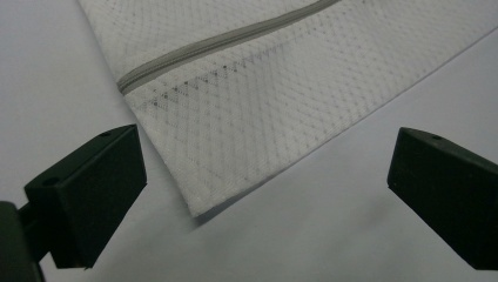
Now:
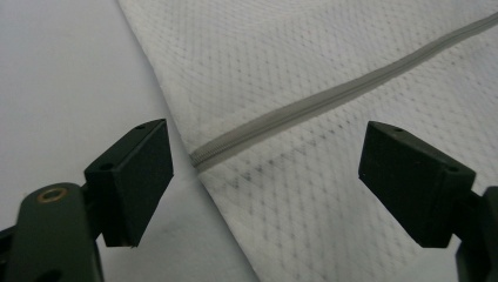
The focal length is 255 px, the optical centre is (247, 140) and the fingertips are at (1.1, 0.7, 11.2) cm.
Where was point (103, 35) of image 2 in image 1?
out of view
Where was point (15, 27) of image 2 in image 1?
out of view
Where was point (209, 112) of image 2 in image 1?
[134, 48]
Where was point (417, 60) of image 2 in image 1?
[332, 1]
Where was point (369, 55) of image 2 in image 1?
[287, 0]
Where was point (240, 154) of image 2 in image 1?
[158, 77]
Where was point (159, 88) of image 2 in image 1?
[92, 33]
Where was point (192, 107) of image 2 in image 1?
[119, 45]
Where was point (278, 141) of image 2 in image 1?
[193, 66]
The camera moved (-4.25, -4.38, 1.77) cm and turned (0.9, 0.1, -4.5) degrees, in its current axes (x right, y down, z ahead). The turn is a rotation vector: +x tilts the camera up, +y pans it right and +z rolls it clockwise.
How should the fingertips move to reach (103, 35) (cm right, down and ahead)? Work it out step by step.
Same point in image 1: out of view, so can't triangulate
Depth ≈ 17.0 cm
Right of the camera = (x - centre x) * depth / focal length = (103 - 247) * 17.0 / 255 = -9.6 cm
Down from the camera = (y - centre y) * depth / focal length = (35 - 140) * 17.0 / 255 = -7.0 cm
Offset = (right, down, depth) - fingertips = (-9.6, -7.0, 17.0) - (1.1, 0.7, 11.2) = (-10.7, -7.7, 5.8) cm
If I closed now, would that point be between the fingertips? no
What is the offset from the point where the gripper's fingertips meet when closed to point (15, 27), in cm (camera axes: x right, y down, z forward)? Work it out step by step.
Same point in image 1: out of view, so can't triangulate
Depth ≈ 16.7 cm
Right of the camera = (x - centre x) * depth / focal length = (15 - 247) * 16.7 / 255 = -15.2 cm
Down from the camera = (y - centre y) * depth / focal length = (27 - 140) * 16.7 / 255 = -7.4 cm
Offset = (right, down, depth) - fingertips = (-15.2, -7.4, 16.7) - (1.1, 0.7, 11.2) = (-16.3, -8.1, 5.5) cm
If I closed now, would that point be between the fingertips? no
